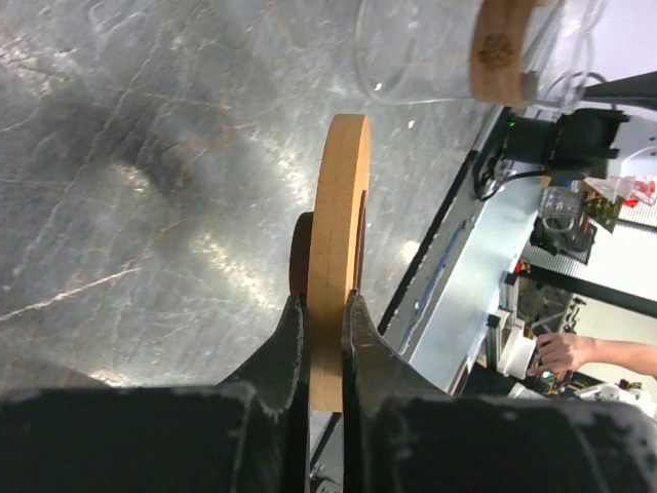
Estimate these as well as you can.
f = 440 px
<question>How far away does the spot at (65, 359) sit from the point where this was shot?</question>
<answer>18.7cm</answer>
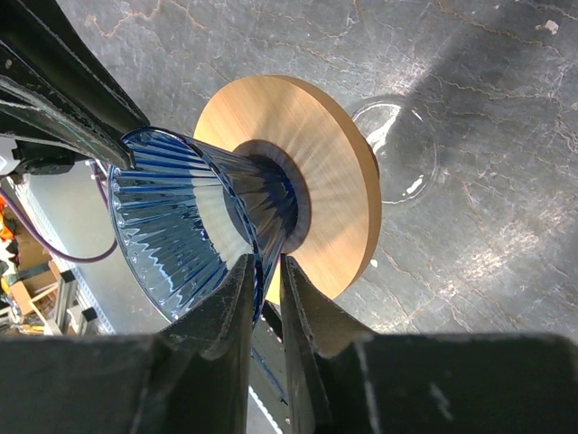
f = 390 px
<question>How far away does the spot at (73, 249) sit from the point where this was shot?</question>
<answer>83.9cm</answer>
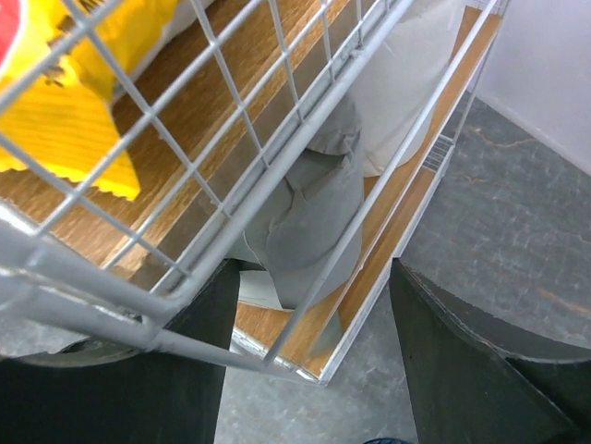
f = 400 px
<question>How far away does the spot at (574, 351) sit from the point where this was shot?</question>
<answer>6.5cm</answer>
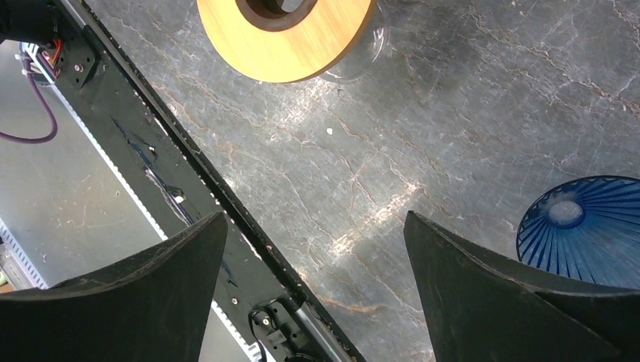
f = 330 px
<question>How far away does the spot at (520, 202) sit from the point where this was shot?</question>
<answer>29.4cm</answer>
